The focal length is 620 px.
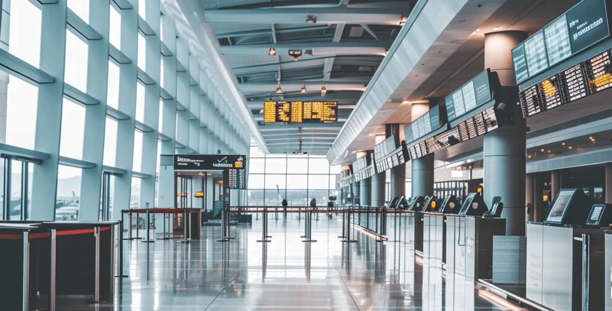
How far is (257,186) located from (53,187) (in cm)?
4513

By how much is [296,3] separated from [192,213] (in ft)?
23.0

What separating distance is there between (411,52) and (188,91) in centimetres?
1408

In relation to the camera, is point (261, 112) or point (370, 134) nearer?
point (370, 134)

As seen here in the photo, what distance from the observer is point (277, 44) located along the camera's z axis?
1936 centimetres

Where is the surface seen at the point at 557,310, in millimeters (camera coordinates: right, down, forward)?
(2465, 1524, 6066)

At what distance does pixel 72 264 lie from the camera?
23.7 ft

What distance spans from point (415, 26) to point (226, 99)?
25.1 meters

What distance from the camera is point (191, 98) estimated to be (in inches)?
1047

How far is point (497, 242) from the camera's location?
840cm

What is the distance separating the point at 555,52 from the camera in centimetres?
716

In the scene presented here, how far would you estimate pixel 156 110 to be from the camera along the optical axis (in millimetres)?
19625

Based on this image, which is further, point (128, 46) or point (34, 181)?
point (128, 46)

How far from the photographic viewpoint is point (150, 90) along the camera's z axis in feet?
63.7

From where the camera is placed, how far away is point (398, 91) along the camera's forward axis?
15.4 metres

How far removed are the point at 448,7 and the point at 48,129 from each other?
7440 mm

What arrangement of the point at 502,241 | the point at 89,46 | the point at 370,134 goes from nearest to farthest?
the point at 502,241 < the point at 89,46 < the point at 370,134

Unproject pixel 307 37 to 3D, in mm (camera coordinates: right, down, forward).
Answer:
(37, -4025, 21109)

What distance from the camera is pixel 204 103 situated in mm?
29375

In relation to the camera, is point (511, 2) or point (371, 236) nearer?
point (511, 2)

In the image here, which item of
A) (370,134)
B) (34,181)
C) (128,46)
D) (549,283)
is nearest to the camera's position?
(549,283)

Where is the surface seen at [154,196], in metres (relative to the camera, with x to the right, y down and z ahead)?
(-5.07, 1.38, 20.73)

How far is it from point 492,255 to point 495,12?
11.4ft
